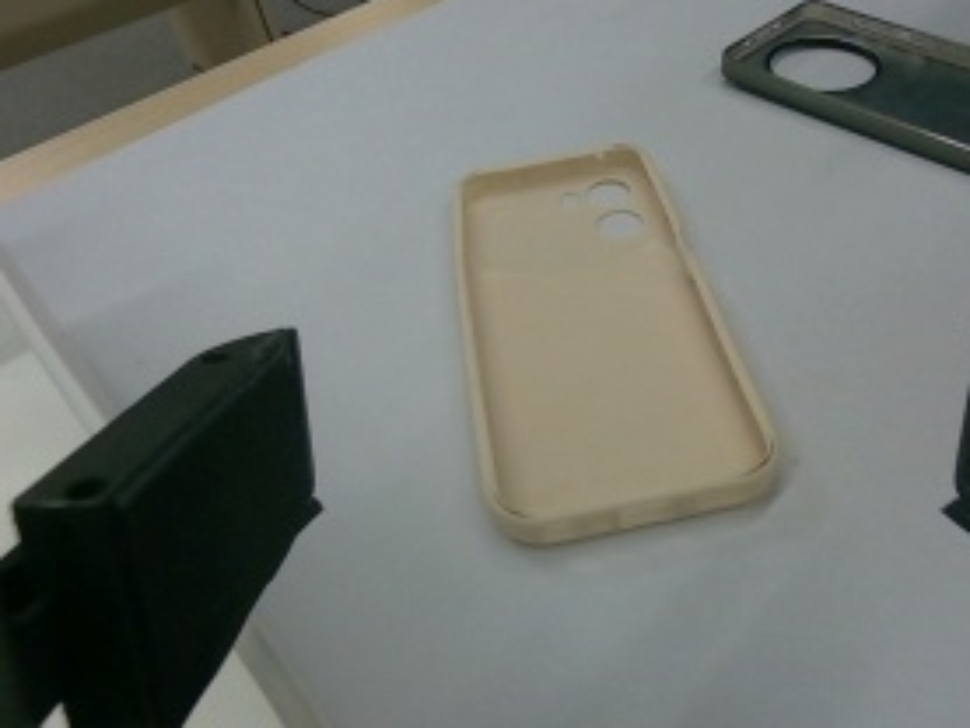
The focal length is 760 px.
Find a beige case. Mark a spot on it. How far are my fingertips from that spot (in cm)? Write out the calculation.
Where the fingertips would meet: pixel (638, 359), depth ≈ 11.4 cm
Beige case: pixel (621, 425), depth ≈ 22.6 cm
Forward = object depth − fingertip depth = 22.6 − 11.4 = 11.2 cm
Right of the fingertips ≈ 0.5 cm
Down from the fingertips ≈ 2.7 cm
Straight-line distance = √(forward² + right² + down²) = √(11.2² + 0.5² + 2.7²) = 11.5 cm
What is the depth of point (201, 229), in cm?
32.4
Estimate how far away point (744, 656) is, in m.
0.175
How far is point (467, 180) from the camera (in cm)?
31.4
